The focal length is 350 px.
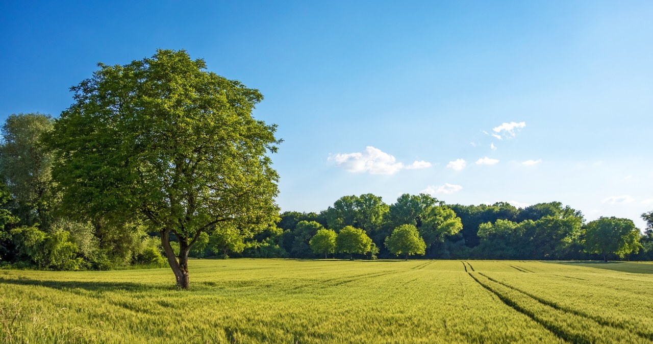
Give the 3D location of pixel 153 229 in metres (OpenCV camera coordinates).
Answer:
(-11.73, 3.92, 23.42)

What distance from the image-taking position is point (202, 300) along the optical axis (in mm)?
16281

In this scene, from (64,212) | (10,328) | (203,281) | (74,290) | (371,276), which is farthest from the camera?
(371,276)

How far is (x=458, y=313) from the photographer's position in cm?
1412

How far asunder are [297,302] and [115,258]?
139 ft

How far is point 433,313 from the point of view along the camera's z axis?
14.2m

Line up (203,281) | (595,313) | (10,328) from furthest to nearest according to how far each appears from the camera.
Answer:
(203,281) > (595,313) > (10,328)

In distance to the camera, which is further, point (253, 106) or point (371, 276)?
point (371, 276)

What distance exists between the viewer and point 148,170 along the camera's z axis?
2030 centimetres

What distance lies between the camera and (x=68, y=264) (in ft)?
132

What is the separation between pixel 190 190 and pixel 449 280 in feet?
84.3

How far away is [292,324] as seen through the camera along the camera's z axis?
37.3 feet

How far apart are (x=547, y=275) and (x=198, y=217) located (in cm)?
4354

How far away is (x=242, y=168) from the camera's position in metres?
22.8

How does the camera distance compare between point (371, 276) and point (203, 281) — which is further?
point (371, 276)

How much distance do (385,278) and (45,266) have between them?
37.8 m

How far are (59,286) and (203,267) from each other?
41.0 meters

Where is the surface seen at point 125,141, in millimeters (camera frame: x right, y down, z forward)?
(-11048, -1694, 18984)

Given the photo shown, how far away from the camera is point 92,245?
4322 centimetres

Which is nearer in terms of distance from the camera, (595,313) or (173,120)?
(595,313)

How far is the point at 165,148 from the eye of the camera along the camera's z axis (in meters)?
20.5

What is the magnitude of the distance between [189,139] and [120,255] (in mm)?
38213

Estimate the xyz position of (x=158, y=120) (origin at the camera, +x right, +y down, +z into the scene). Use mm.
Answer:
(-9381, -2870, 19359)
